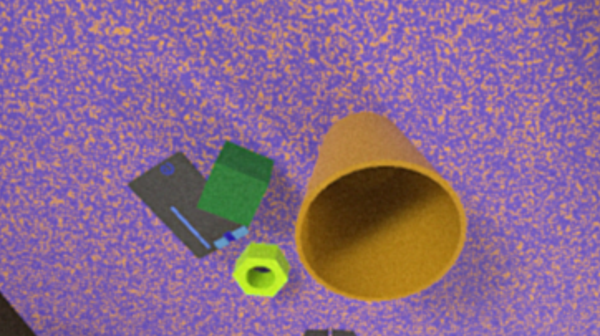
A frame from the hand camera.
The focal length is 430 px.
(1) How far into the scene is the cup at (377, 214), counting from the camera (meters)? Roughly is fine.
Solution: 0.30 m
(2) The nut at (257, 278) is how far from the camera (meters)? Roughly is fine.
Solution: 0.37 m
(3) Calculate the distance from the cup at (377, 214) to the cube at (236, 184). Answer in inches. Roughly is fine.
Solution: 4 in
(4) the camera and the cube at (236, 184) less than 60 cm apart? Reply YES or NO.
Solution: YES
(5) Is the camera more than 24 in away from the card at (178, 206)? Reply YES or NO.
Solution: NO
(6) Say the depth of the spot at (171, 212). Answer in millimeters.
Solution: 350 mm
